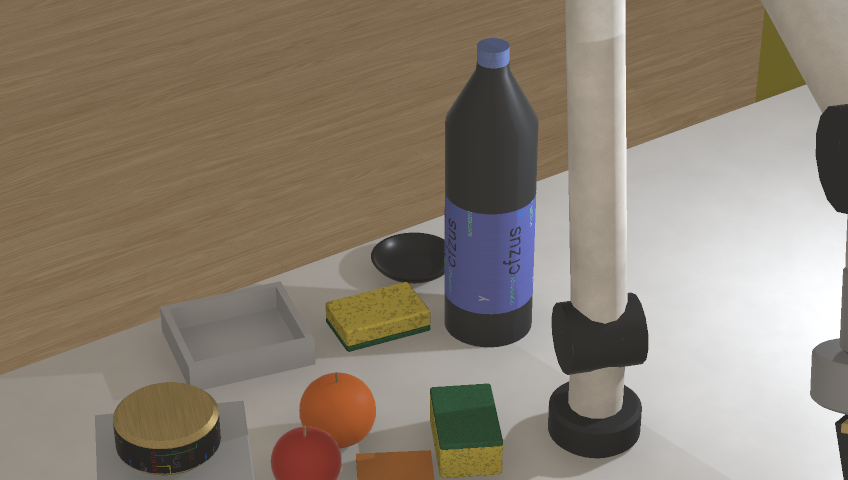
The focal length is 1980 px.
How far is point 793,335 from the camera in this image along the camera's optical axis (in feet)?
6.451

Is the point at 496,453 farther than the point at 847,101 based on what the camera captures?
Yes

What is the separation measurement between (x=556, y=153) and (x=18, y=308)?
1118mm

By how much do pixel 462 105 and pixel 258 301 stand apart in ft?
1.035

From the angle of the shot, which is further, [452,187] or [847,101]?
[452,187]

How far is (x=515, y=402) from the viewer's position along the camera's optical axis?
1.876 metres

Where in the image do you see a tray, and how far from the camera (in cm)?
(237, 336), 196.1 cm

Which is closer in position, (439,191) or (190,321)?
(190,321)

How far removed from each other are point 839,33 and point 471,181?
0.675m

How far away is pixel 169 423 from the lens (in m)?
1.577

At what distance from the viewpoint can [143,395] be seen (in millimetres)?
1608

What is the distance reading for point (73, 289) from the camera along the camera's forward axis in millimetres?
3542

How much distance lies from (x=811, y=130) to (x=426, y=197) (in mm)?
1559

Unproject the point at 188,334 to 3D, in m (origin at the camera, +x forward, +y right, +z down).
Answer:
(1.964, -0.234, 0.094)

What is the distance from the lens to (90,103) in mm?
4119

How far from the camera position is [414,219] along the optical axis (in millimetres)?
3737

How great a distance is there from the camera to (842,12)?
1.227 m

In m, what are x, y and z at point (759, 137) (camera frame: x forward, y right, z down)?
(2.297, 0.390, -0.119)

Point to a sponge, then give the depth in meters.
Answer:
(377, 316), 1.952 meters
